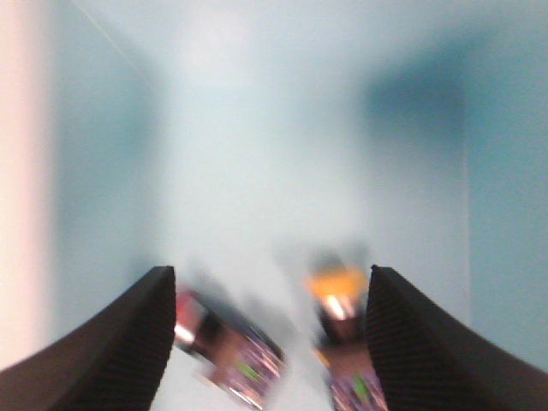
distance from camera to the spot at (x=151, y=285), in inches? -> 3.9
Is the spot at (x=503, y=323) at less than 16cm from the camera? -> nope
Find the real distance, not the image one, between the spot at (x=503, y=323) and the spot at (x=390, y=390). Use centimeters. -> 18.7
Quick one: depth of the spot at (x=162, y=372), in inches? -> 4.2
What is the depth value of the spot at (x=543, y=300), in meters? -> 0.214
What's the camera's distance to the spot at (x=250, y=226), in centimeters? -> 30.1
